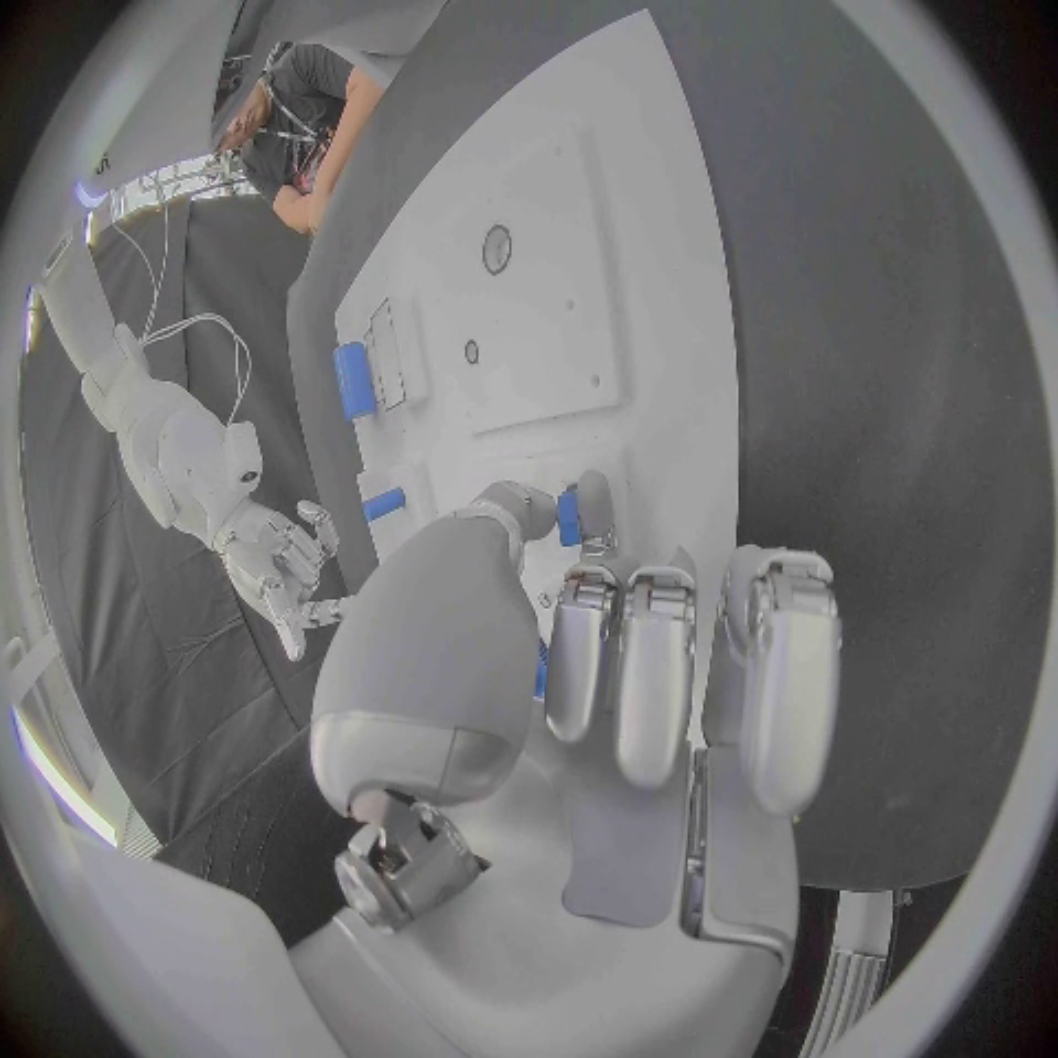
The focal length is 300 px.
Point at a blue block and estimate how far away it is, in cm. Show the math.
Pixel: (351, 362)
Edge pixels: (348, 345), (362, 414)
Apparent span = √((362 − 348)² + (414 − 345)²) = 70 px
Real span ≈ 5.9 cm
Depth = focal length × real span / apparent span = 300 × 5.9 / 70 = 25.3 cm
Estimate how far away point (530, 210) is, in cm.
11.7
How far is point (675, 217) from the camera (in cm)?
9.0
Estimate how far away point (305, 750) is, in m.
0.89
